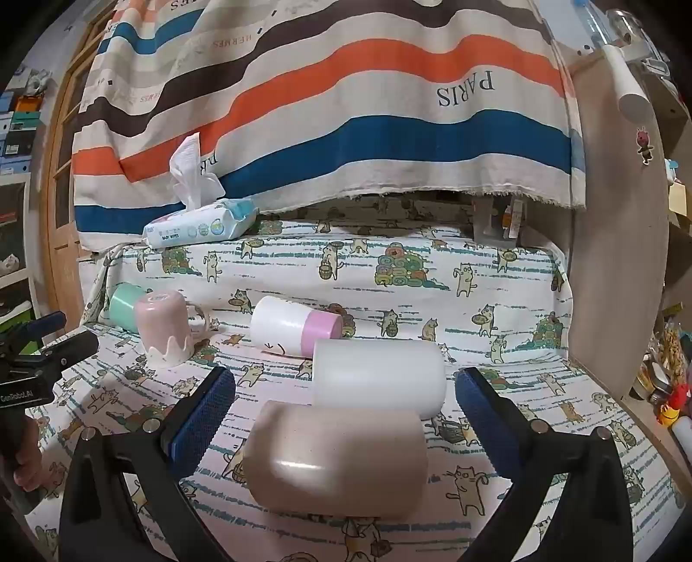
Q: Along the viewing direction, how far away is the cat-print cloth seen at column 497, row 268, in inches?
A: 14.1 in
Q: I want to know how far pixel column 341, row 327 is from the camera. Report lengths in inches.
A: 13.7 in
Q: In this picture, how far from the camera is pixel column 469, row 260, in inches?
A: 14.1 in
